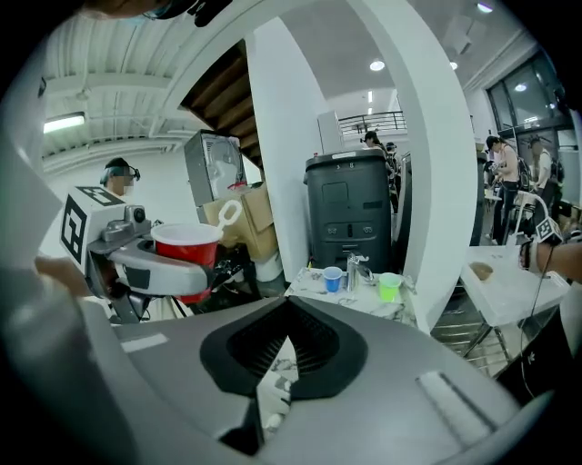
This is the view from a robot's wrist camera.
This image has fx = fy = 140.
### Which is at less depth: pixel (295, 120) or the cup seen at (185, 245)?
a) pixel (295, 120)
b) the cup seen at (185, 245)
b

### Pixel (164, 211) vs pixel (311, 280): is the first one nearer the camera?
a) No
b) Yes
a

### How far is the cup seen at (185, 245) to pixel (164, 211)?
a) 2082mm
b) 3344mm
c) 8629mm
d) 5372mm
b

